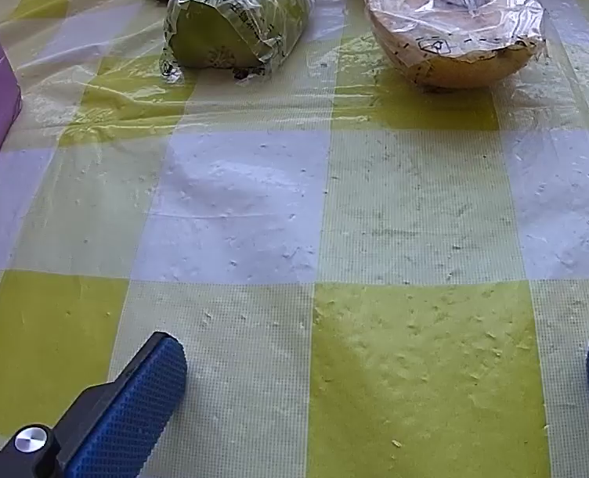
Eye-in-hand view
What distance is pixel column 436, row 221 from the camera at?
[A] 8.0 cm
[B] 4.8 cm
[C] 13.5 cm
-> [C]
I want to know how far pixel column 435, row 330 is from the camera.
[A] 24.4 cm
[B] 11.7 cm
-> [B]
camera to pixel column 445, row 363 distance pls
[A] 4.2 cm
[B] 6.9 cm
[C] 11.3 cm
[D] 18.4 cm
-> [C]
Looking at this photo, is pixel column 559, row 25 or pixel column 468, row 156 farther from where the picture was taken?
[A] pixel column 468, row 156
[B] pixel column 559, row 25
-> [B]
Say the depth of pixel column 153, row 201.
[A] 29.3 cm
[B] 15.7 cm
-> [B]
how far away is pixel column 518, row 287 from the camera in this shot
[A] 8.5 cm
[B] 6.0 cm
[C] 11.9 cm
-> [C]
